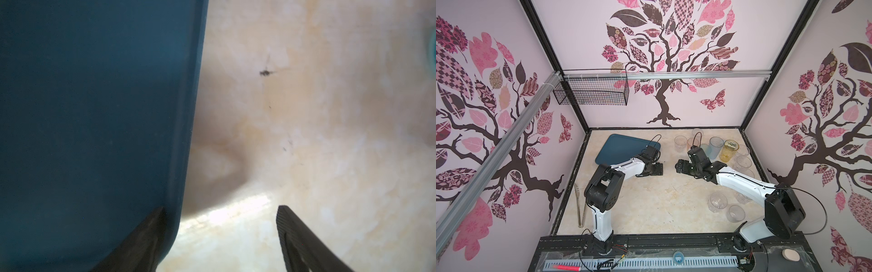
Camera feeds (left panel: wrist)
The lateral offset of the tray at x=94, y=118 from the gripper fingertips is seven centimetres to the left.
